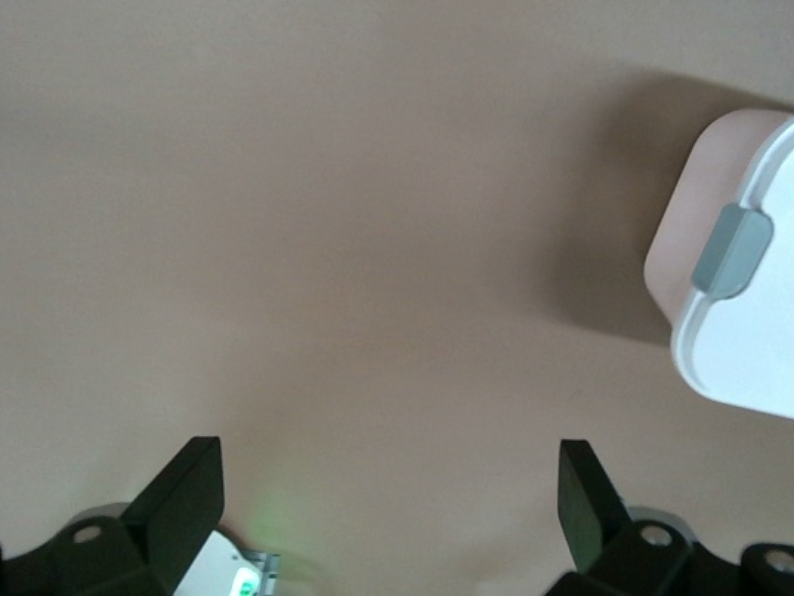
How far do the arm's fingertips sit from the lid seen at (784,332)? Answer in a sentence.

Right now, the lid is 37.2 cm from the gripper tips.

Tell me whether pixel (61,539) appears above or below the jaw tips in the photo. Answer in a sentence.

In the photo, pixel (61,539) is below the jaw tips.

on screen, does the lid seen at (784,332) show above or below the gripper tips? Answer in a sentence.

The lid seen at (784,332) appears above the gripper tips in the photo.

